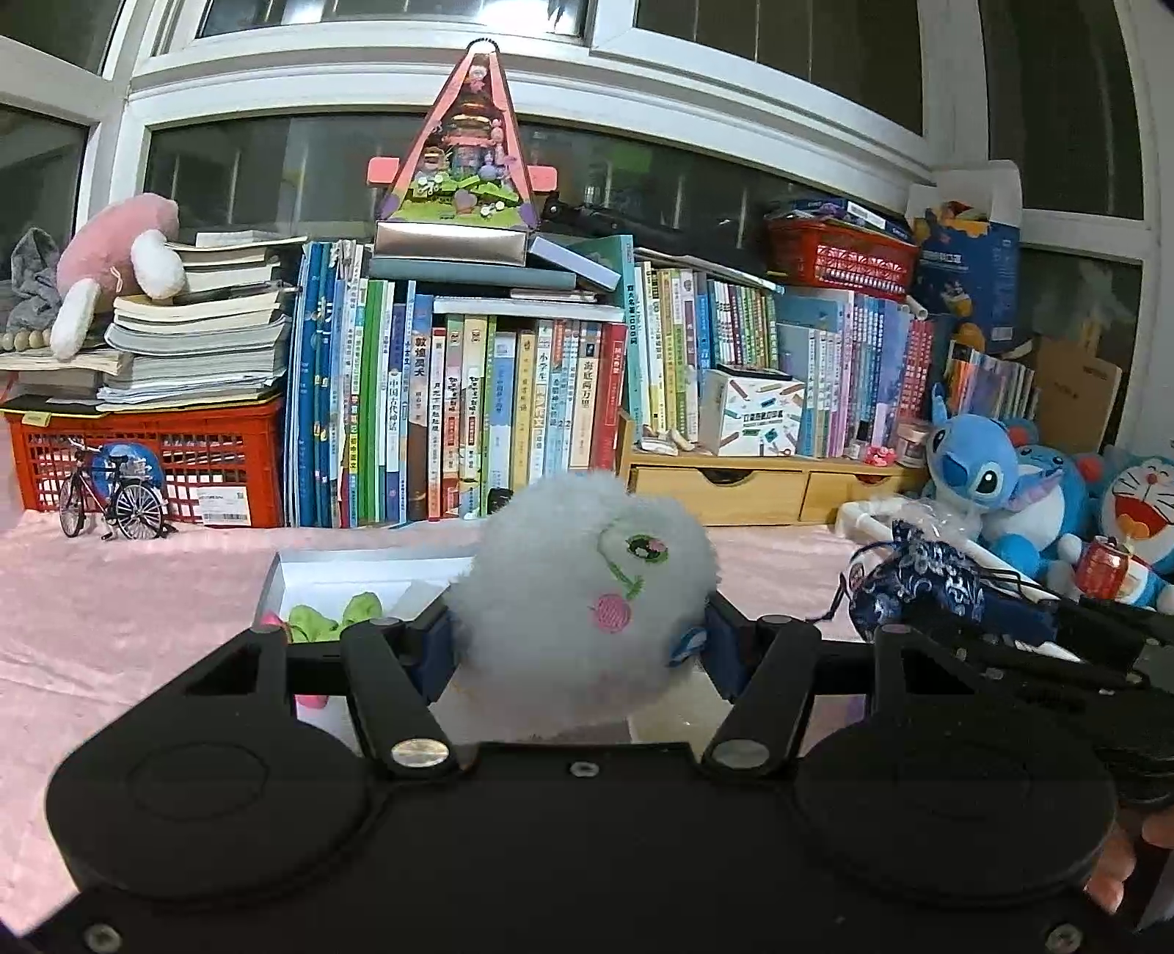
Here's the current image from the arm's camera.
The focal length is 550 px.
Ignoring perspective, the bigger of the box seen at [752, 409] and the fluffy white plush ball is the box.
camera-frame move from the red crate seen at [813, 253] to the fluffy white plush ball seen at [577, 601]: 0.31 meters to the left, 0.31 meters down and 0.52 meters back
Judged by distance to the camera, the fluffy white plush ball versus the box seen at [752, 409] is closer.
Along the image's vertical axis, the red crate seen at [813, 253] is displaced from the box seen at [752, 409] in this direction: up.
